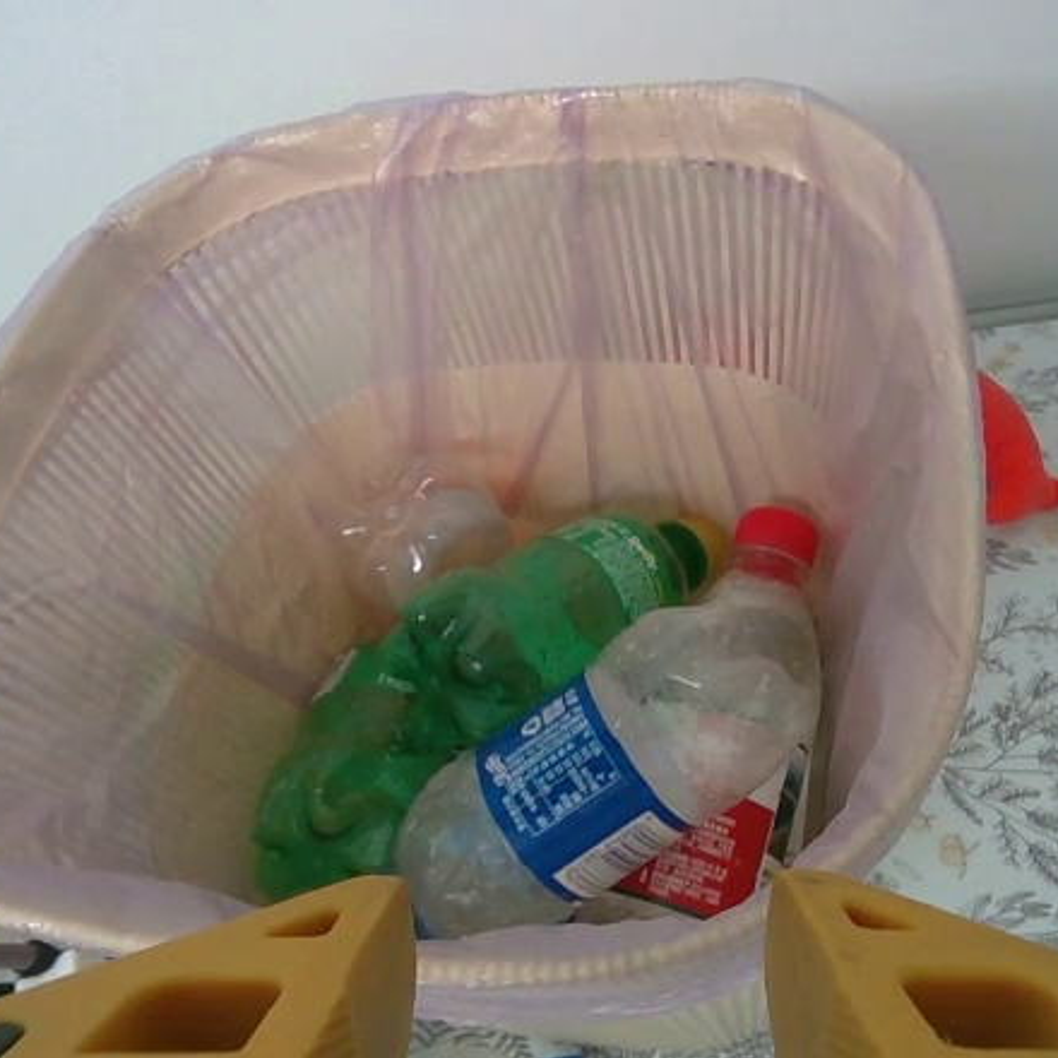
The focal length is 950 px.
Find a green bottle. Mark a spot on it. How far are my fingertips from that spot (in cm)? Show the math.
Where the fingertips would meet: at (590, 920), depth ≈ 9.4 cm
Green bottle: at (482, 643), depth ≈ 32.0 cm
Forward = object depth − fingertip depth = 32.0 − 9.4 = 22.6 cm
Right of the fingertips ≈ -3.5 cm
Down from the fingertips ≈ -1.1 cm
Straight-line distance = √(forward² + right² + down²) = √(22.6² + (-3.5)² + (-1.1)²) = 22.9 cm
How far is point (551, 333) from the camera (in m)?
0.341
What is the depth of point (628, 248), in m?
0.303
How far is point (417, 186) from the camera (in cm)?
30.3
